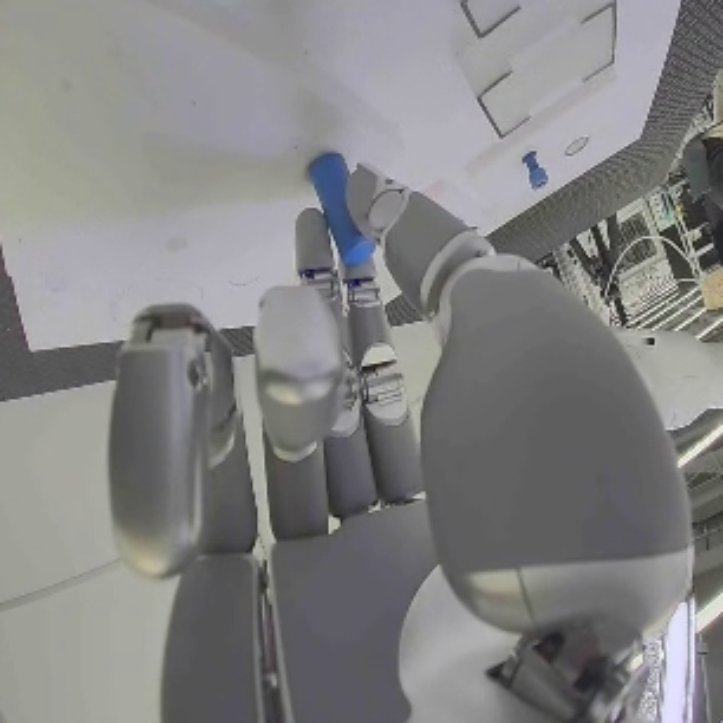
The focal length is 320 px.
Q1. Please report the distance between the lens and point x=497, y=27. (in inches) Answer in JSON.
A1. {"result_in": 3}

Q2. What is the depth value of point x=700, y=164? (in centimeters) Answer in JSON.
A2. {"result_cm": 85}

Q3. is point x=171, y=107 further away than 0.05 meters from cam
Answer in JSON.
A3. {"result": true}

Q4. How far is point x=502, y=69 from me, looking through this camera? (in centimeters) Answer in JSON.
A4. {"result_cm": 10}

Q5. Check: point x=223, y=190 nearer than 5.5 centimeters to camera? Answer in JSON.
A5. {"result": false}

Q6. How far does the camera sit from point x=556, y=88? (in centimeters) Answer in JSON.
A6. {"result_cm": 11}

